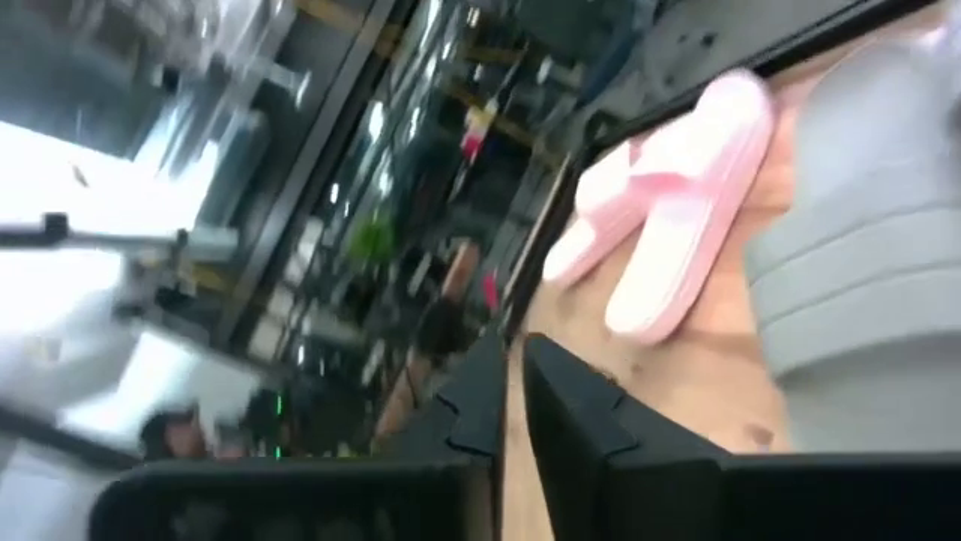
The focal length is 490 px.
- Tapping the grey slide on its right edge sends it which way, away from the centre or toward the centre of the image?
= toward the centre
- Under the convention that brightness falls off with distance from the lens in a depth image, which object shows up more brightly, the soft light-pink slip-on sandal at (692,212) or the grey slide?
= the grey slide
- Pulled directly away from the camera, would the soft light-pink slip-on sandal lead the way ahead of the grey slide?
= yes
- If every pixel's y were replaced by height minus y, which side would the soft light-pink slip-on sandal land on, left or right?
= right
